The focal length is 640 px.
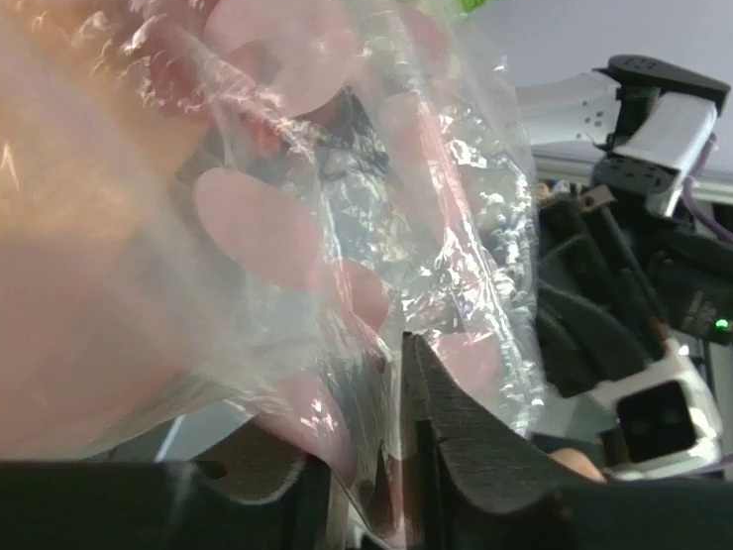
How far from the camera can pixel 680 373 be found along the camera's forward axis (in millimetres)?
341

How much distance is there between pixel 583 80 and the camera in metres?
0.653

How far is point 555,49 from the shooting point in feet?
2.722

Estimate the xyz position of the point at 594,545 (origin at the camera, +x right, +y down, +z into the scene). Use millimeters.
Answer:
(11, 13, 31)

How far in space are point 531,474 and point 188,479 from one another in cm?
4.9

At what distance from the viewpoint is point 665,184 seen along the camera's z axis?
456mm

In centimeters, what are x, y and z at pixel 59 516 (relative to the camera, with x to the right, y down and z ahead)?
(-1.5, 1.2, 3.2)

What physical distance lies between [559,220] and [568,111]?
1.114 feet

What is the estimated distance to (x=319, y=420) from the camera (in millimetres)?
95

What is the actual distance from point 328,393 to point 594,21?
2.682ft

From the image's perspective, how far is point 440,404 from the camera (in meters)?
0.100

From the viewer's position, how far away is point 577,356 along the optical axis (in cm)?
33.4

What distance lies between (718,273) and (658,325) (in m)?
0.076

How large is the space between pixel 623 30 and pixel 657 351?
599 millimetres

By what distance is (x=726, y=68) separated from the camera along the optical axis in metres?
0.790

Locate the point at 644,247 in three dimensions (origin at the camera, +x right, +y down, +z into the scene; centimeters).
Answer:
(18.2, -1.8, 41.6)

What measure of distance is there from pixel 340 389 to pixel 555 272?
244mm

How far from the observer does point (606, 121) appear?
2.054ft
